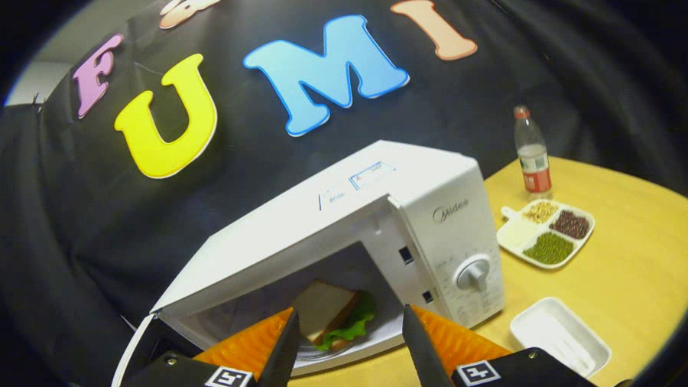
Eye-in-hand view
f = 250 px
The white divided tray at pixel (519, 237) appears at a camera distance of 33.7cm.
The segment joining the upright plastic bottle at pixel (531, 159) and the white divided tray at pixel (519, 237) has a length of 16.6cm.
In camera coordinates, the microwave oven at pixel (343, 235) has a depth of 19.7cm.
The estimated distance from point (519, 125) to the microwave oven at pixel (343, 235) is 40.5cm.
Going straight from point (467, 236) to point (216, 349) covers 20.0cm.
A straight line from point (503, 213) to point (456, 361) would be 44.0cm long.
